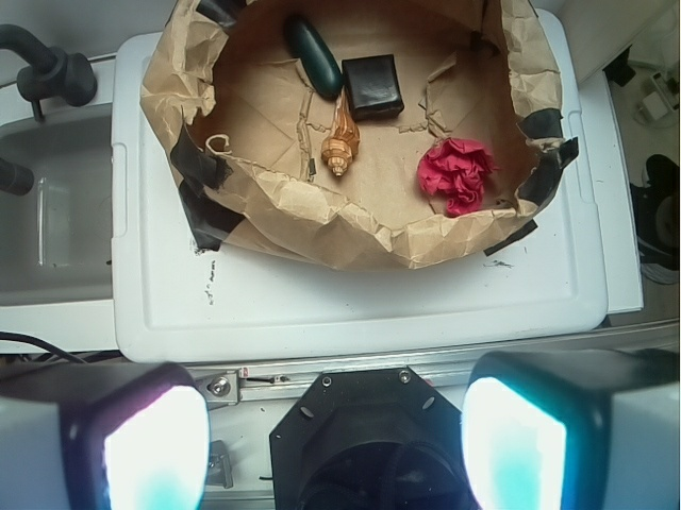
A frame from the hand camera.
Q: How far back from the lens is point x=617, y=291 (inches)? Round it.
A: 12 in
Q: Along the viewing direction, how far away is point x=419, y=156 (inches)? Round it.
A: 12 in
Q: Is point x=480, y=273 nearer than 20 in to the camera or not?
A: yes
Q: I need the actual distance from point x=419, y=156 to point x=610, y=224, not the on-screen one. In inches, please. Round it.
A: 7 in
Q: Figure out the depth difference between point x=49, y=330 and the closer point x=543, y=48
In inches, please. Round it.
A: 5 in
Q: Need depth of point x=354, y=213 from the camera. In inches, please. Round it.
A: 7 in
